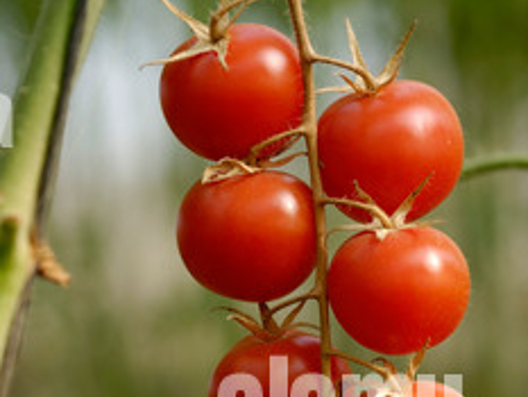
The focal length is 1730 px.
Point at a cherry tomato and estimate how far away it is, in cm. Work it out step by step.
Pixel: (390, 148)
Opposite edges: (320, 157), (461, 139)
Apparent size = sqrt((461 - 320)^2 + (157 - 139)^2) = 142 px
Physical size ≈ 2.8 cm
Depth = focal length * physical size / apparent size = 1730 * 2.8 / 142 = 34.1 cm
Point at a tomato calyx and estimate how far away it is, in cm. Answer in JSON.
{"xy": [216, 21], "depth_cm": 34.1}
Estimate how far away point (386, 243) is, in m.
0.342
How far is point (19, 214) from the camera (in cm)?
33.7
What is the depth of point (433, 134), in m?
0.348
